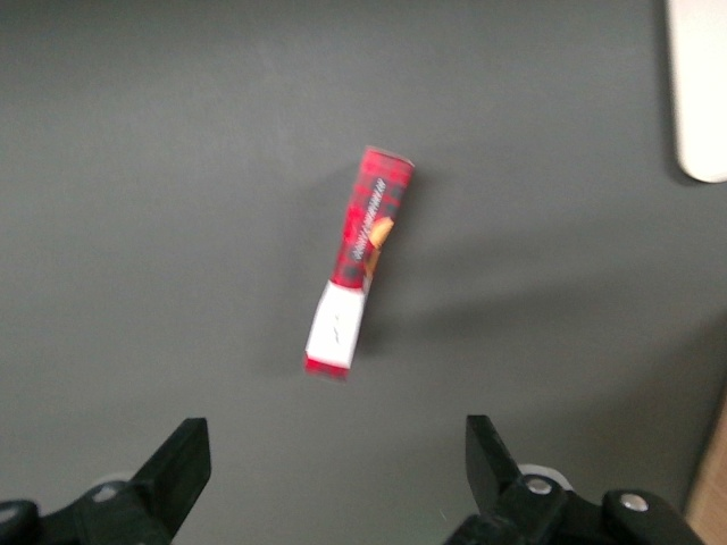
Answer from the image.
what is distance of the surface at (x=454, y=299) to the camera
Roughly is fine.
492 mm
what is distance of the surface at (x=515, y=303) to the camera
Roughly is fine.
493 mm
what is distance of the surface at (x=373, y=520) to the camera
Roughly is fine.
563 mm
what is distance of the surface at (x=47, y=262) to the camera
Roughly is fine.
489 mm
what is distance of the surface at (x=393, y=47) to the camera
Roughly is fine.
434 mm
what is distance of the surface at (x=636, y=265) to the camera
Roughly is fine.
480 mm
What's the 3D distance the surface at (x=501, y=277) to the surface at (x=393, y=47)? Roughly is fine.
264 mm
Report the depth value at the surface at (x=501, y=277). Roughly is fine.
486 mm
